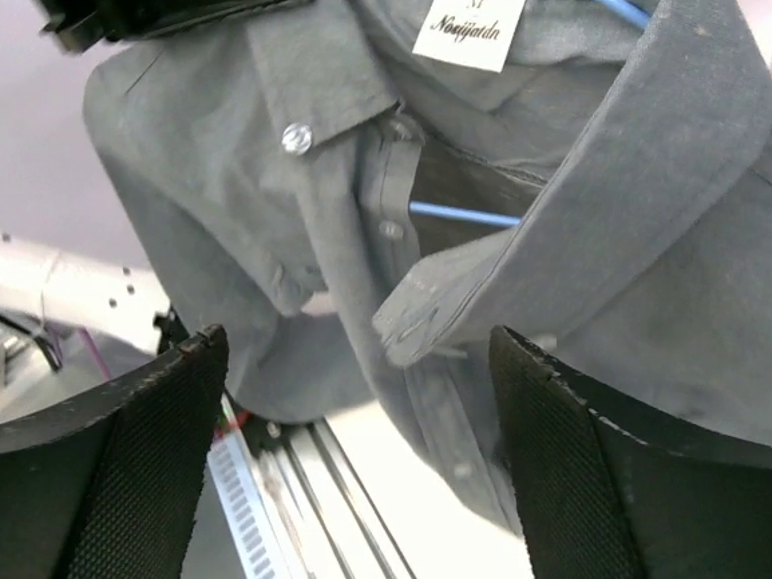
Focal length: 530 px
The remaining forward travel before the fingers are even with the grey shirt at pixel (257, 141) is 12.1 cm.
Along the tool axis, the size label at pixel (468, 27) sits beyond the tool tip by 8.7 cm.
From the hand's current position, the grey shirt at pixel (257, 141) is to the left.
The TCP must translate sideways to align with the size label at pixel (468, 27), by 3.6 cm to the right.
